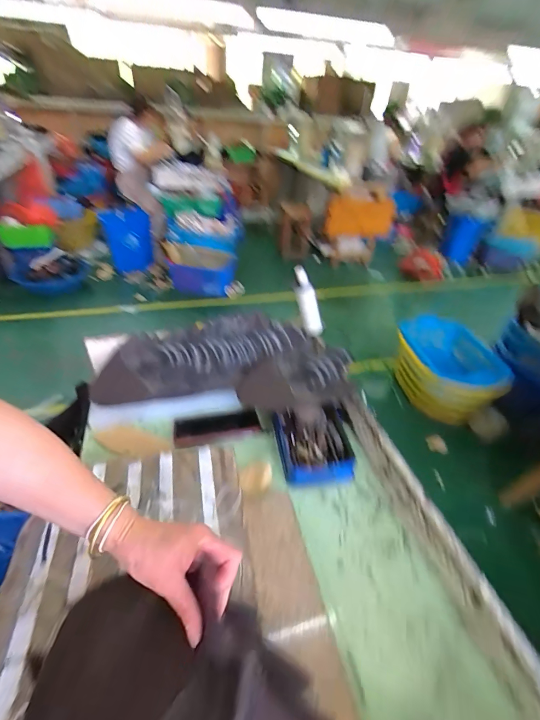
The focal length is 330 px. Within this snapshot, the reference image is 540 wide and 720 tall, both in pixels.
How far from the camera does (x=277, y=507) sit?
53.6 cm

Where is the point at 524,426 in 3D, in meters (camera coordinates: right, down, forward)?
(1.201, 0.312, 1.573)

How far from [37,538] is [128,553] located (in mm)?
244

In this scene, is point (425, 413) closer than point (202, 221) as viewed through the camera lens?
Yes

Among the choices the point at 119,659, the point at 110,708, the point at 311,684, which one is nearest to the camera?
the point at 110,708

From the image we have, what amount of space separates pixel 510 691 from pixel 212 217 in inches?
104.65

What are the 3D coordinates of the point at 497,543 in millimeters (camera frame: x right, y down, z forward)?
(895, 723, 1310)

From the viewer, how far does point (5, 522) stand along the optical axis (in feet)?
2.764

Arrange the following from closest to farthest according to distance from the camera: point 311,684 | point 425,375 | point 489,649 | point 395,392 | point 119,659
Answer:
point 119,659 < point 311,684 < point 489,649 < point 425,375 < point 395,392

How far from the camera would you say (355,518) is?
0.542 metres

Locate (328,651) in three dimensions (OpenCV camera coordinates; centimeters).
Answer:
(6.4, 32.0, 36.5)

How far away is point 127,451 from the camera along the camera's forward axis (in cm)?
61.2

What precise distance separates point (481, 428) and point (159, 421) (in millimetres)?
1636

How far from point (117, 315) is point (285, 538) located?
2319mm

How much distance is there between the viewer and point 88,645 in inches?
12.72

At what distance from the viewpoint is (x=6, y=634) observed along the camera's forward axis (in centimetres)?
38.1

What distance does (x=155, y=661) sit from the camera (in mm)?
282

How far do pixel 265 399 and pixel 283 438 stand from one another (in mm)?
114

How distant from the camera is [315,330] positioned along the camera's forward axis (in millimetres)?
818

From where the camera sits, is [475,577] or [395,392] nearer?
[475,577]

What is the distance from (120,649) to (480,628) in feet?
1.401

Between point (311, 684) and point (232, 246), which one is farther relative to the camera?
point (232, 246)

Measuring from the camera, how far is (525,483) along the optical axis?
1.386 metres
